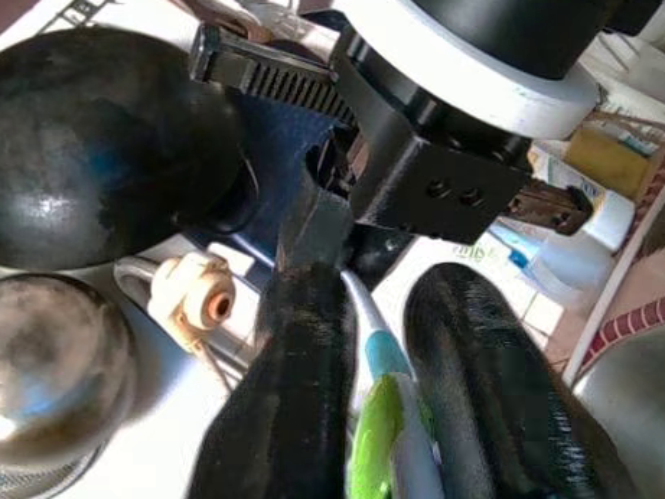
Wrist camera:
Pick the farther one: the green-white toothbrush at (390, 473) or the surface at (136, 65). The surface at (136, 65), by depth.
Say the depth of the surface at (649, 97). Maybe 26 in.
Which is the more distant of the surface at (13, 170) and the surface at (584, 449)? Probably the surface at (13, 170).
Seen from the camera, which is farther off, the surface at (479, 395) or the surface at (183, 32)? Farther: the surface at (183, 32)
